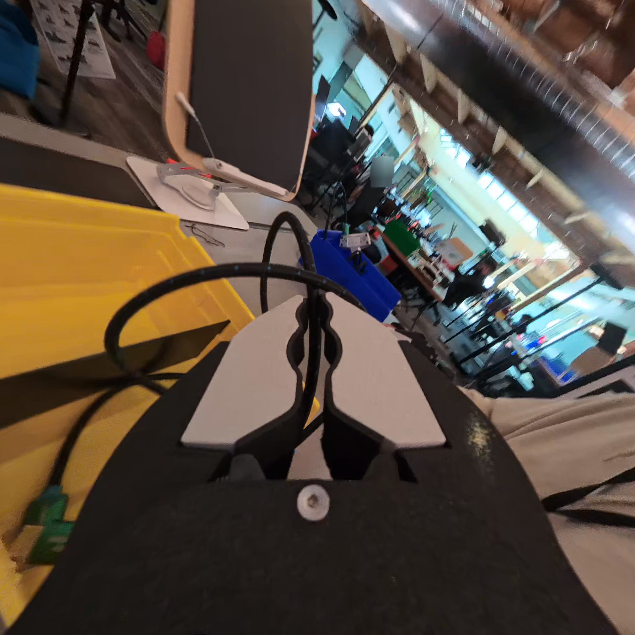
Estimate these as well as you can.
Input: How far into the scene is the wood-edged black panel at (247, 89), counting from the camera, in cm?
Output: 43.3
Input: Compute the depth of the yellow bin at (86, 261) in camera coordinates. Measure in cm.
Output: 27.8
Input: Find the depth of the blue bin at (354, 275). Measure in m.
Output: 0.668
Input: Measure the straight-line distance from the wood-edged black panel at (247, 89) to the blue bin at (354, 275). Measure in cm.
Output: 40.9
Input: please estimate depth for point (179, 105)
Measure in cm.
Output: 35.9
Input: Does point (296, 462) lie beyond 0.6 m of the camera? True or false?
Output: false
